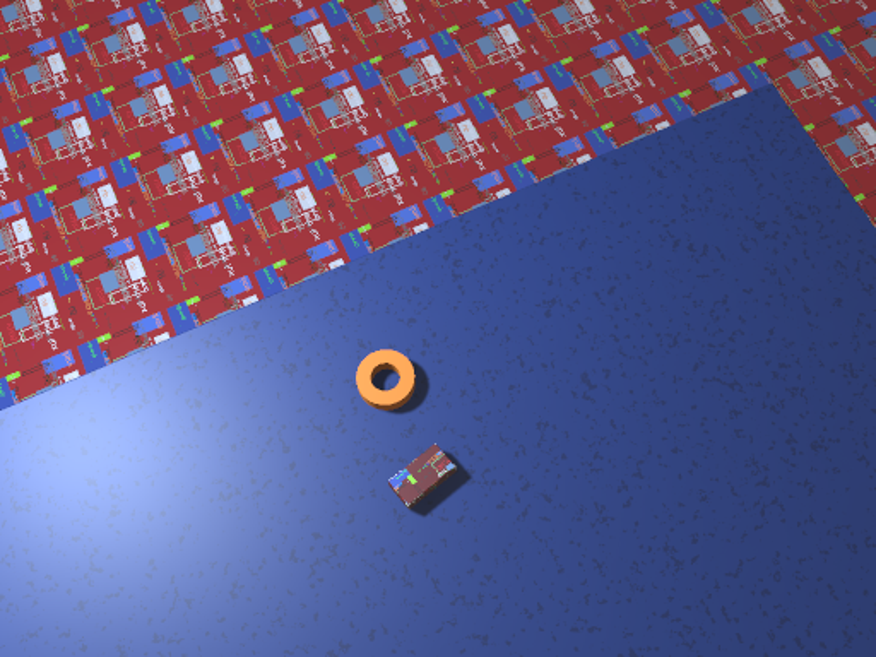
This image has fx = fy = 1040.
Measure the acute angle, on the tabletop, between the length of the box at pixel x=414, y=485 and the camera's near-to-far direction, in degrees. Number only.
55

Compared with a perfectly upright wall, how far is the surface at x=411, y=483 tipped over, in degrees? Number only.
90

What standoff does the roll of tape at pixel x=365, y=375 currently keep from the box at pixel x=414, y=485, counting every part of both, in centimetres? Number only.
6.1

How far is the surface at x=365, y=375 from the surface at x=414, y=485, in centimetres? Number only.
13.3

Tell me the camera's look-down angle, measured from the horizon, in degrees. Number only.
67

